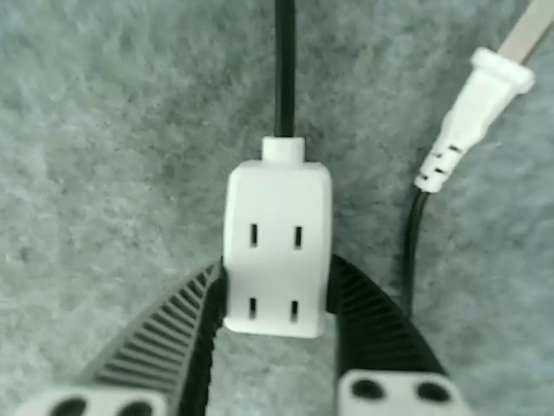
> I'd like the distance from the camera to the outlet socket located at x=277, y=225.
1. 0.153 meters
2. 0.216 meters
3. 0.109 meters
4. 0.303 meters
3. 0.109 meters
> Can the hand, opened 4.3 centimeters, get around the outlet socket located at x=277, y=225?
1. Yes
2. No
1. Yes
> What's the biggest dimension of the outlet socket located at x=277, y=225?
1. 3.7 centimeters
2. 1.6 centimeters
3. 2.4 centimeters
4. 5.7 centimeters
4. 5.7 centimeters
